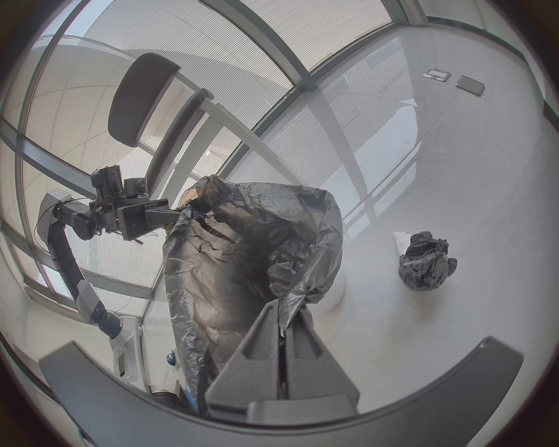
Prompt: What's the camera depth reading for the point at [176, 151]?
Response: Around 28.7 cm

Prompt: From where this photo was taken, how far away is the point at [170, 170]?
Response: Around 31.8 cm

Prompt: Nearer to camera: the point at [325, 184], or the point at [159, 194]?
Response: The point at [159, 194]

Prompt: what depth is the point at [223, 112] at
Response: Around 28.2 cm

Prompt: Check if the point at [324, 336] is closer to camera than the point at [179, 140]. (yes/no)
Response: No

